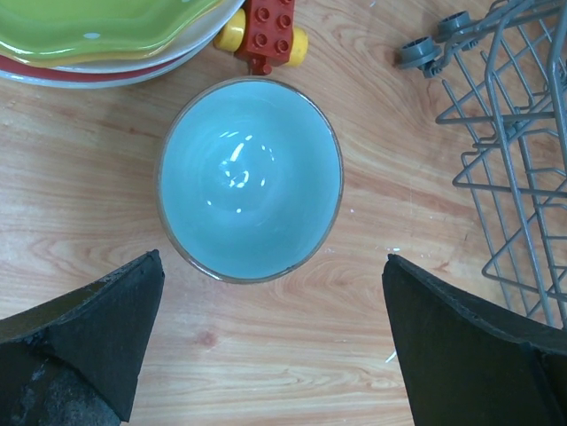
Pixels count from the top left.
* **lateral correction for the bowl at pixel (249, 175):** Left: 0.017 m
* **the lime-green dotted plate at pixel (51, 33) left-right offset from the gripper axis:** Left: 0.094 m
* **the lime-green dotted plate at pixel (51, 33) ahead of fingertips along the approach axis:** 0.080 m
* **the bowl at pixel (249, 175) forward distance from tips along the gripper's pointing direction:** 0.100 m
